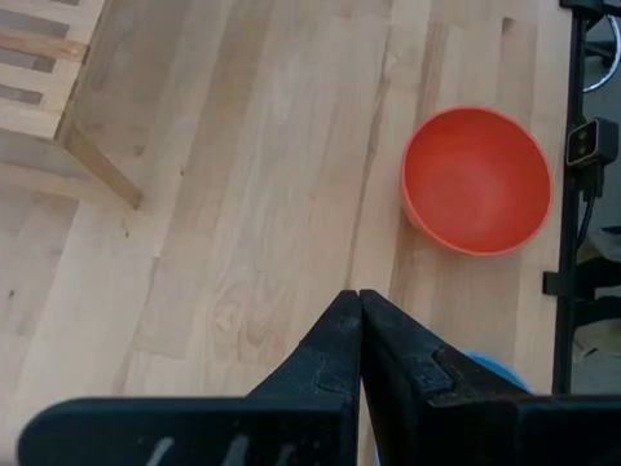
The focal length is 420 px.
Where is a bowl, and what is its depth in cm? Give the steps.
Location: (476, 179)
Edge pixels: (476, 108), (476, 255)
Apparent span = 255 - 108 = 147 px
True span: about 14.7 cm
Distance = focal length * true span / apparent span = 420 * 14.7 / 147 = 42.0 cm
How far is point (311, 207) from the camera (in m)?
0.446
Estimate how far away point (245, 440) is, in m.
0.034
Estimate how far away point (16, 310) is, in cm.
39.5
